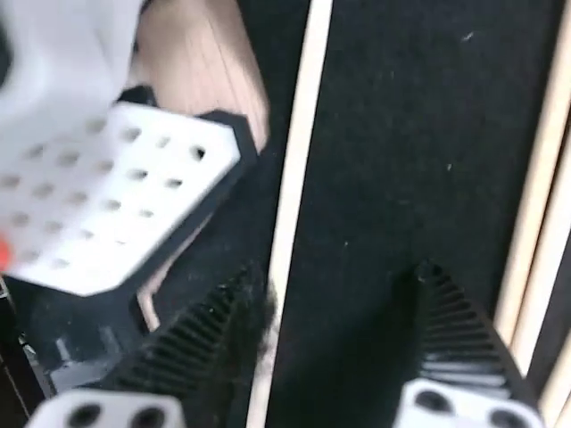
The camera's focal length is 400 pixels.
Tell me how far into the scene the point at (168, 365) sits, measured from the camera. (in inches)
3.5 inches.
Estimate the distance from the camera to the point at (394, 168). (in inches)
4.3 inches.
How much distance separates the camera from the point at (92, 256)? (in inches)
4.0 inches.
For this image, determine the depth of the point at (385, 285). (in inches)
4.7 inches.
